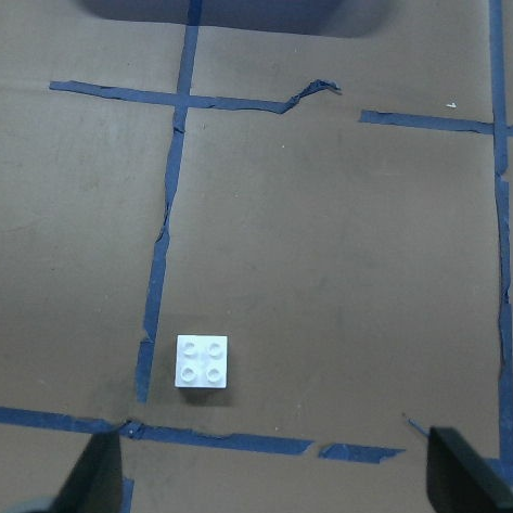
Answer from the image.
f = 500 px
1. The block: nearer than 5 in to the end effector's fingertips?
No.
